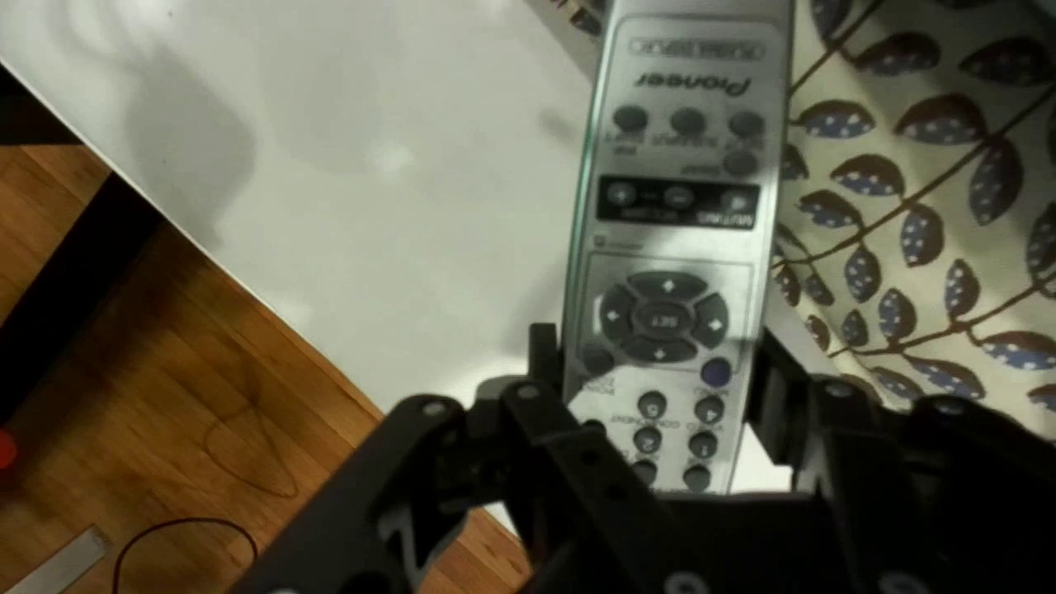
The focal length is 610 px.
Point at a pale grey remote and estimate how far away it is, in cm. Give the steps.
Position in the image: (672, 228)
Edge pixels: (573, 228), (771, 251)
Size in pixels = sqrt((771 - 573)^2 + (251 - 228)^2) = 199 px
Physical size ≈ 4.6 cm
Depth = focal length * physical size / size in pixels = 610 * 4.6 / 199 = 14.1 cm
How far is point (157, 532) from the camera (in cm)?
103.6
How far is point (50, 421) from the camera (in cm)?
101.1
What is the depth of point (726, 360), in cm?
14.4
